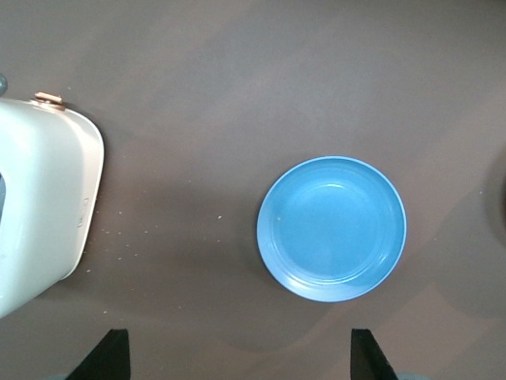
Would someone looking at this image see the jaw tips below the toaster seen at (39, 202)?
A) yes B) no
A
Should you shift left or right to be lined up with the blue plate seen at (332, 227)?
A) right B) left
A
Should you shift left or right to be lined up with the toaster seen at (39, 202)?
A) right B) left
B
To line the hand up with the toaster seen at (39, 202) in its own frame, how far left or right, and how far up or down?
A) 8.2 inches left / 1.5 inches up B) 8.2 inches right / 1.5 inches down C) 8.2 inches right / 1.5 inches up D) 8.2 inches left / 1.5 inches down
A
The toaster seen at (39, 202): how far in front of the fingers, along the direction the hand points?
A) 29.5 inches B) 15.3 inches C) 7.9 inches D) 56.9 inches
C
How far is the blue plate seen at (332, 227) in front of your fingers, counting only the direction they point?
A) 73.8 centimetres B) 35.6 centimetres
B
